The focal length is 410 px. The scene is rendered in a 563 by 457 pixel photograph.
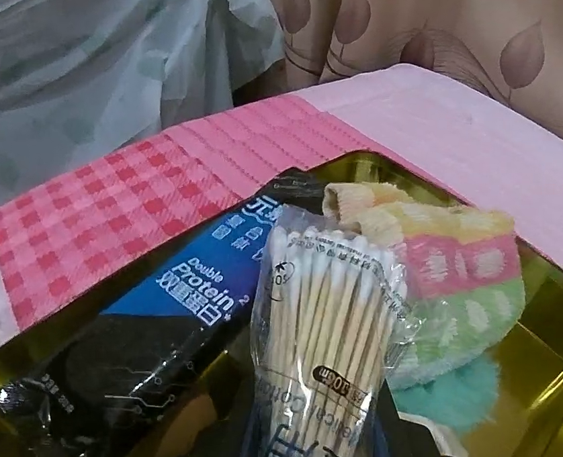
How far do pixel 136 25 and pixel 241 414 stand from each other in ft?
2.323

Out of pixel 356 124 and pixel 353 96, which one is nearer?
pixel 356 124

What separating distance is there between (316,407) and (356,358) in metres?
0.017

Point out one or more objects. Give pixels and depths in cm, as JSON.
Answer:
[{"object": "teal pompom", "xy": [458, 400], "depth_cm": 13.8}, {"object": "pastel striped towel", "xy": [458, 273], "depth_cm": 14.1}]

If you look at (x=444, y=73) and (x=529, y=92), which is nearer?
(x=529, y=92)

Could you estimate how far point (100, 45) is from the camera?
60.7 centimetres

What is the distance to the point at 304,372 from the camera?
0.097 meters

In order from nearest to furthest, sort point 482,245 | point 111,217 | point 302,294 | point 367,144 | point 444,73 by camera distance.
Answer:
1. point 302,294
2. point 482,245
3. point 111,217
4. point 367,144
5. point 444,73

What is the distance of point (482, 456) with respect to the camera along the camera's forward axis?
0.470 ft

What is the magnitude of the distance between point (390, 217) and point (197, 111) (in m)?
0.697

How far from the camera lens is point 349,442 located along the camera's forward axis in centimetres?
8.7

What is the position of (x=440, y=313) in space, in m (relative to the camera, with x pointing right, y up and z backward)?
(0.054, -0.028, -0.131)

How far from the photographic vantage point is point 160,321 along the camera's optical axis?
13.1cm

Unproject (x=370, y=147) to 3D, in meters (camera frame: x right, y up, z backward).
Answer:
(0.071, 0.067, -0.327)

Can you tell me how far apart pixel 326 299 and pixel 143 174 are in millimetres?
223

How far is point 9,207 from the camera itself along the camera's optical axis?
0.266 m

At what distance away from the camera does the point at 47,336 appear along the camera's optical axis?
0.450 ft

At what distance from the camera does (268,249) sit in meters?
0.125
